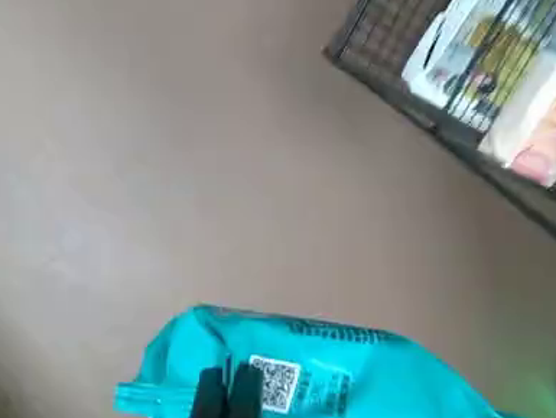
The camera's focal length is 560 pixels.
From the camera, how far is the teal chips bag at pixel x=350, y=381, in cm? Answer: 16 cm
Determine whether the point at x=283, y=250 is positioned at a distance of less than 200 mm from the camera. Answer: No
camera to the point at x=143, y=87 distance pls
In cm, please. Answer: 53 cm
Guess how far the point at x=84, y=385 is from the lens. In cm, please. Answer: 66 cm
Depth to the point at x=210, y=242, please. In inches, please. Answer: 23 in
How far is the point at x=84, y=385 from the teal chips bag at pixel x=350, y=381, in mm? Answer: 576 mm
